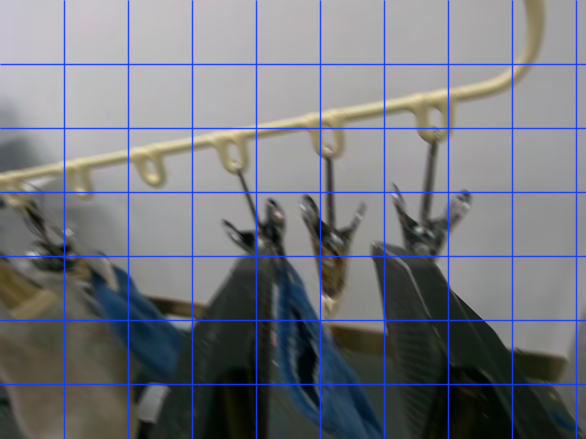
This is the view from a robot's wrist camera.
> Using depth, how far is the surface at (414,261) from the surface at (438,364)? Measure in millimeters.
26mm.
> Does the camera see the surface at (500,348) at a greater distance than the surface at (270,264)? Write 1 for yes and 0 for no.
0
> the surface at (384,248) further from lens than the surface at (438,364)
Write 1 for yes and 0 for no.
1
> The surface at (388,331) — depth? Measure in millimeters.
95mm.
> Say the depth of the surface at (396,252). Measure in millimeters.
92mm.
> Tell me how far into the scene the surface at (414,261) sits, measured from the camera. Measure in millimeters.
84mm.
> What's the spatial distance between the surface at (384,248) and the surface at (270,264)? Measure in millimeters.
32mm.
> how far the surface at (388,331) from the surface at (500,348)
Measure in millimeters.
35mm.
